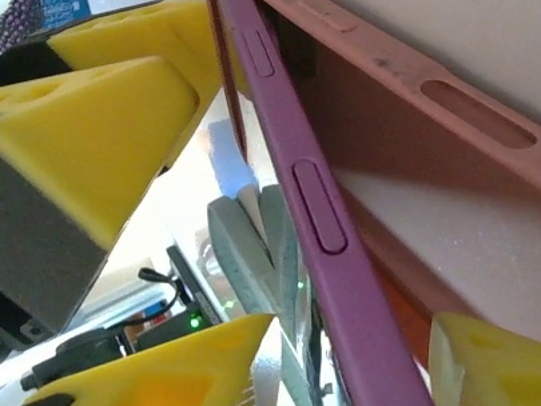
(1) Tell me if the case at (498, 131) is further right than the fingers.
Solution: yep
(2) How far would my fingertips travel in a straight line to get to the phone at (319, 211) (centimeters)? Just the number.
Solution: 3
